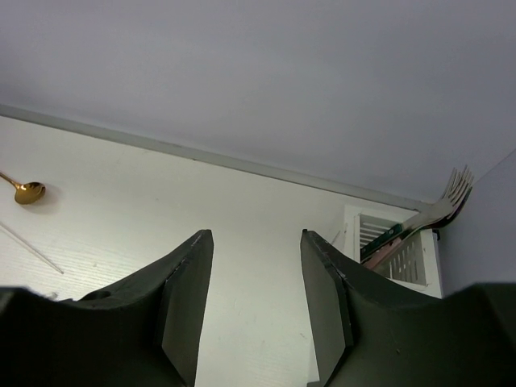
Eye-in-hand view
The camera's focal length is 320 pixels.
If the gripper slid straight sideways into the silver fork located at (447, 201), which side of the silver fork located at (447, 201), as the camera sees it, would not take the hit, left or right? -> Right
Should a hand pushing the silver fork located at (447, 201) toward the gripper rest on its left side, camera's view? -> No
